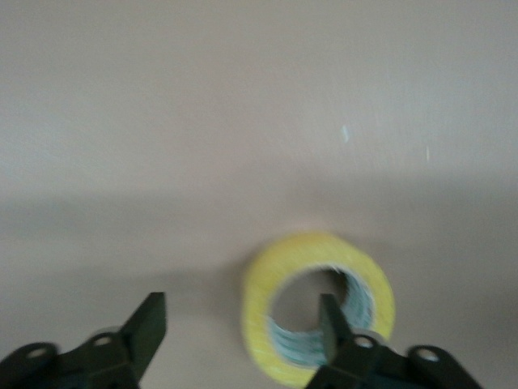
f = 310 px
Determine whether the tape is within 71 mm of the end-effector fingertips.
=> no
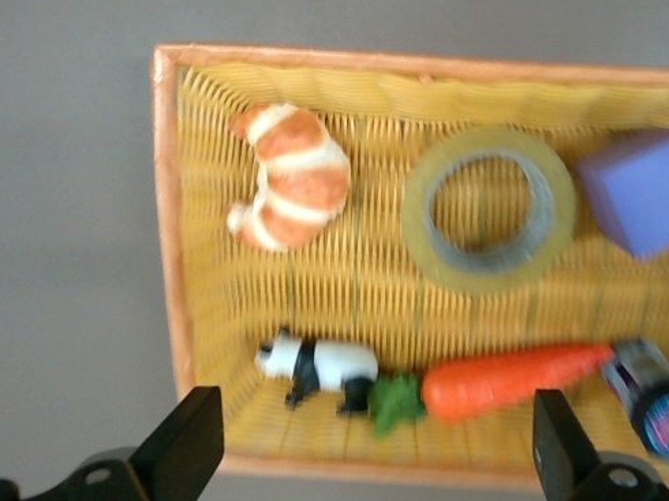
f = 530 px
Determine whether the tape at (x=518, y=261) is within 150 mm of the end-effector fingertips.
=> no
